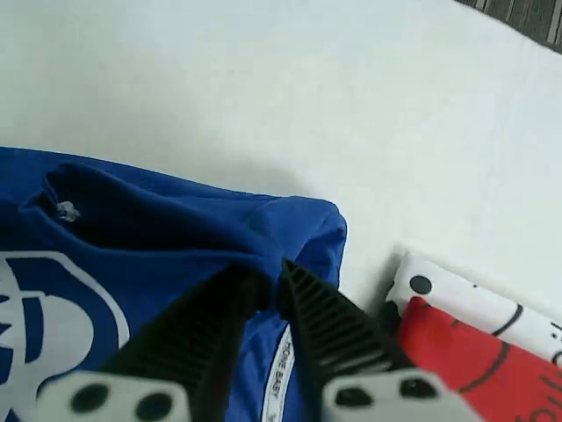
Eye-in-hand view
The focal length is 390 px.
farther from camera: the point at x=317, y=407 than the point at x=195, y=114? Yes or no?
no
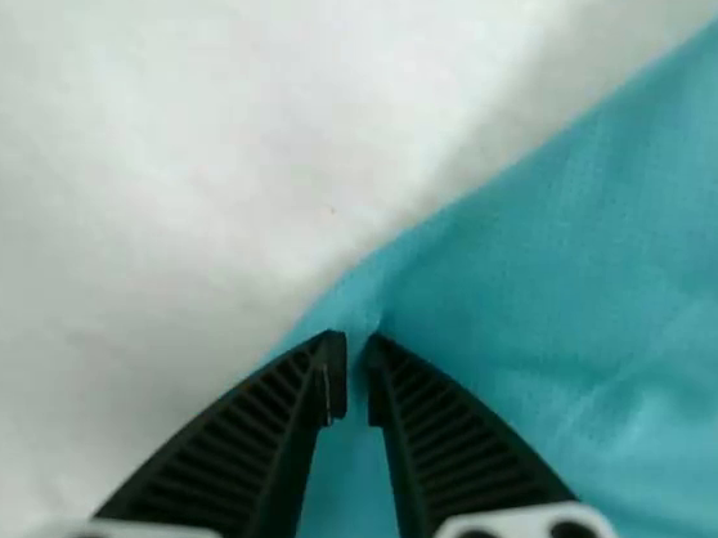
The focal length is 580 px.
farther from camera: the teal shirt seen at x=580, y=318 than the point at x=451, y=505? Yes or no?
yes
